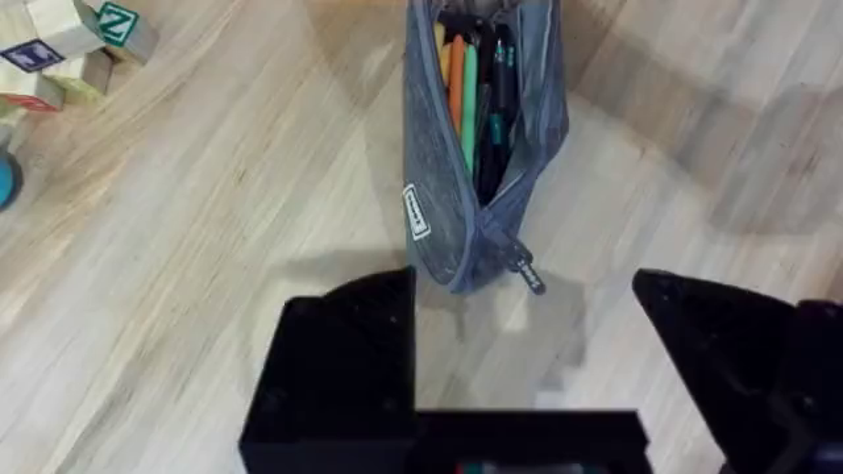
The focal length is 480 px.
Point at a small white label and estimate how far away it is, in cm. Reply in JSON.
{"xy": [419, 229], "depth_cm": 33.7}
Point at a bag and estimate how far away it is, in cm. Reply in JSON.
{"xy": [464, 244], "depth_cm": 29.9}
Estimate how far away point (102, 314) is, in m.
0.362
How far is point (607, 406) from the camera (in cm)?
36.9
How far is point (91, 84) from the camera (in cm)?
36.7
